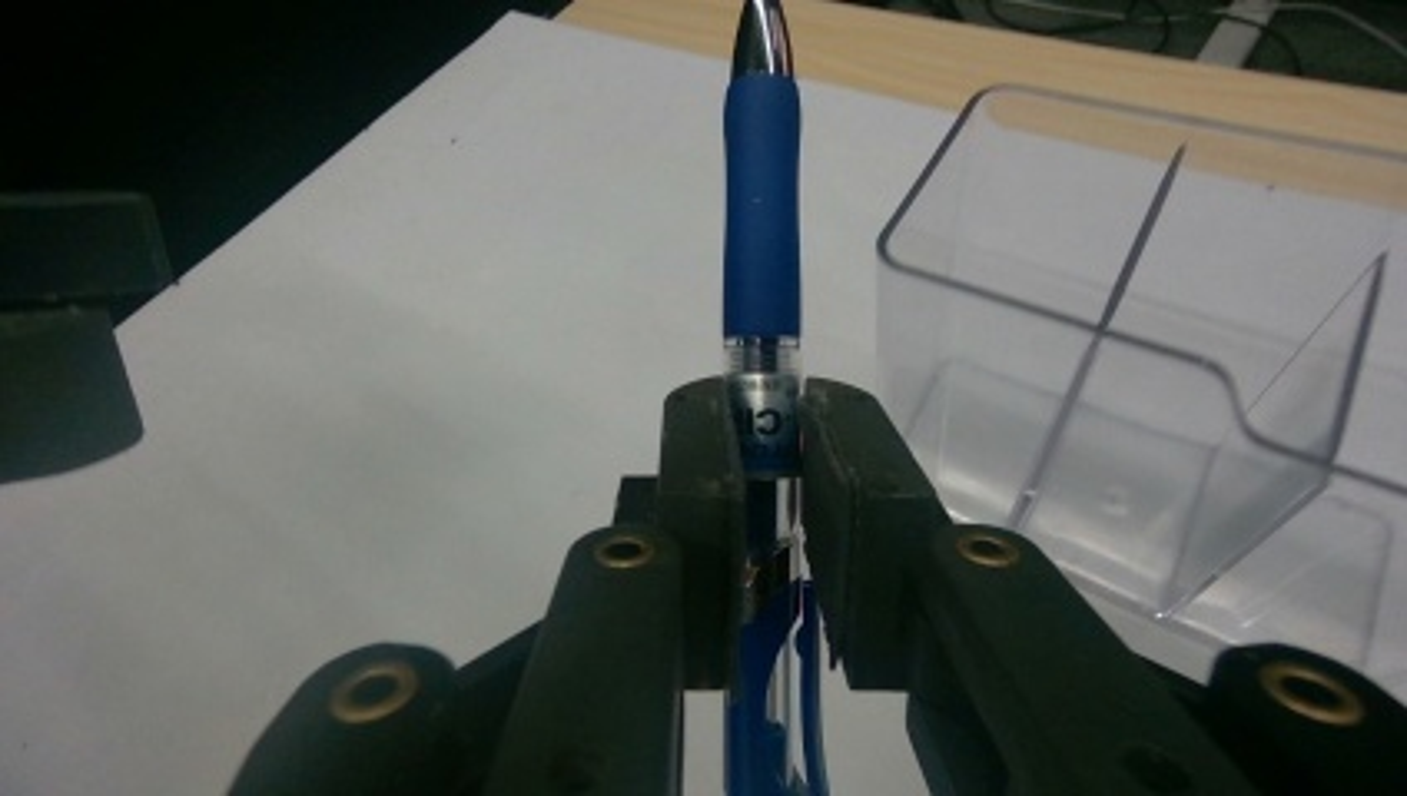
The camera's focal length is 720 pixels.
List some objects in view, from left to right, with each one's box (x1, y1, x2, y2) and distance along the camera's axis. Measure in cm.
1. white paper sheet: [0, 17, 952, 796], 27.4 cm
2. clear plastic organizer: [879, 90, 1407, 700], 11.6 cm

